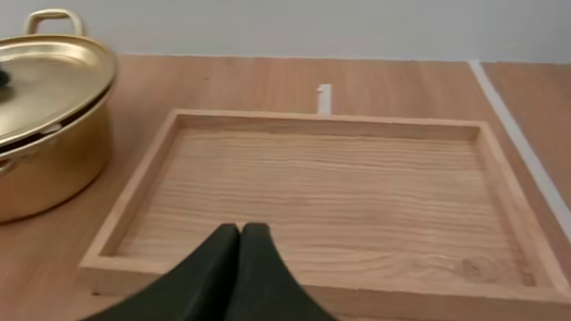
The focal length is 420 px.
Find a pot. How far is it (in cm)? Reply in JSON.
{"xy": [25, 133], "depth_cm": 24.6}
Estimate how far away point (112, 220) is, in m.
0.256
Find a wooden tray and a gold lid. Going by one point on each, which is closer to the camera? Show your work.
Wooden tray: pixel (398, 217), depth ≈ 27.9 cm
Gold lid: pixel (60, 73), depth ≈ 30.9 cm
Depths: 27.9 < 30.9
Closer to the camera: wooden tray
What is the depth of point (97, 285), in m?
0.238
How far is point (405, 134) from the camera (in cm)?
34.3
